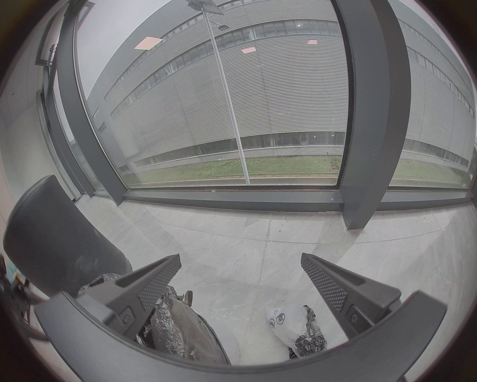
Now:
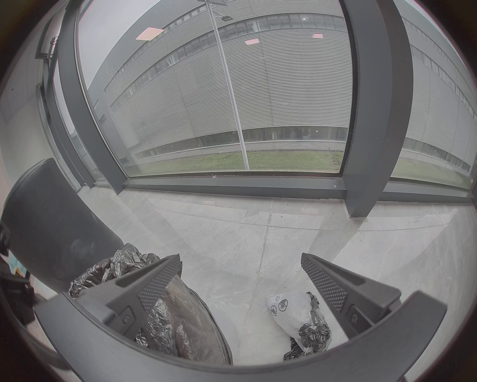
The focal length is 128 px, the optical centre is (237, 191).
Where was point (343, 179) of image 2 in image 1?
[340, 192]
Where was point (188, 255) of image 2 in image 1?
[189, 270]
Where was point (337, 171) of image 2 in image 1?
[335, 182]
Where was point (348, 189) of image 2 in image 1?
[345, 202]
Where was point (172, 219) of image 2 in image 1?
[172, 233]
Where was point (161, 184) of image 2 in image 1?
[161, 197]
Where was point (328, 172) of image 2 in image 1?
[325, 184]
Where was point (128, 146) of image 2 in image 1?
[127, 156]
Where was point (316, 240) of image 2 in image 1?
[313, 254]
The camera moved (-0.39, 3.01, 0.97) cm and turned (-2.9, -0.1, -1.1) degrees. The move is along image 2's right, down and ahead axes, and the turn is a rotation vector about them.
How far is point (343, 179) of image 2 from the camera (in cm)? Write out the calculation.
Same point in image 1: (340, 192)
Lens distortion: too large to triangulate
Depth by eye ≈ 35.7 cm
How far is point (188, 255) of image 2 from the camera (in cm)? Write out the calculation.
Same point in image 1: (189, 270)
Lens distortion: too large to triangulate
Depth by eye ≈ 34.3 cm
